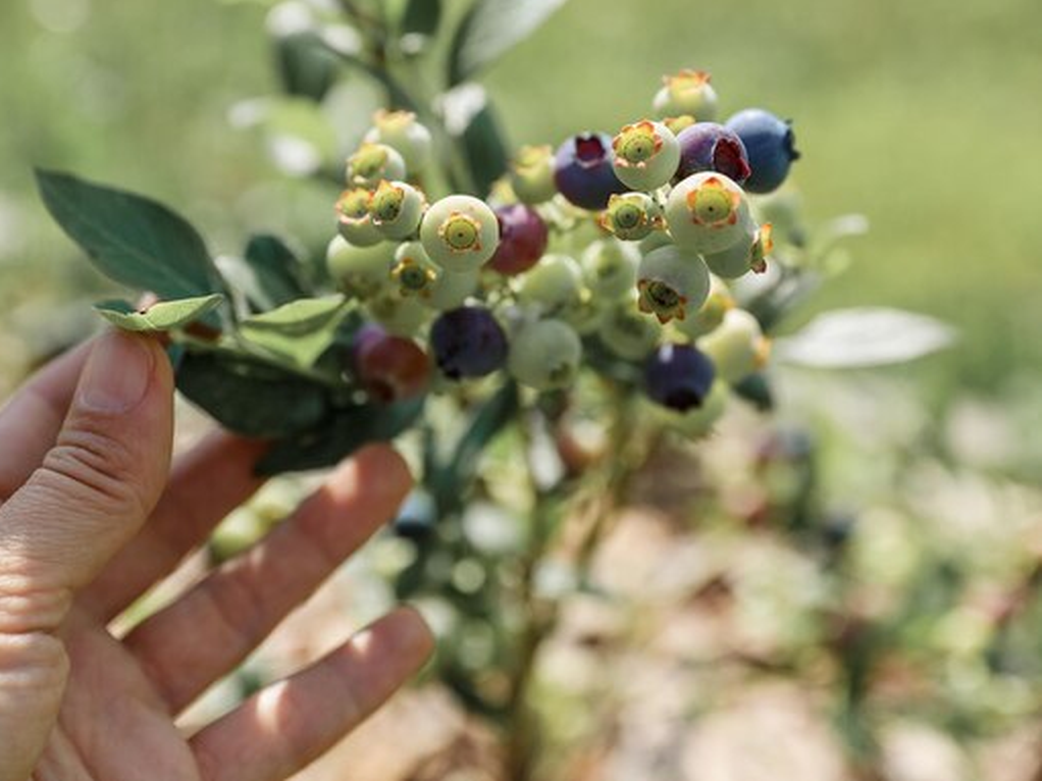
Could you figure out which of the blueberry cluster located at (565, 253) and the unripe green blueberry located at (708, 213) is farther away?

The blueberry cluster

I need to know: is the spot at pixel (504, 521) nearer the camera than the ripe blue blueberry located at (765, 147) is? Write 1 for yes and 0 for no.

0

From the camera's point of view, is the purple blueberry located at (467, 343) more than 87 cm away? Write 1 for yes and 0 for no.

0

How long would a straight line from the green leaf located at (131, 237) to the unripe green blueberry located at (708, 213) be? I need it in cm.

11.1 cm

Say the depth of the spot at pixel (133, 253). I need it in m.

0.367 m

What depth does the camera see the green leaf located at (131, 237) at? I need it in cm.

37.0 cm

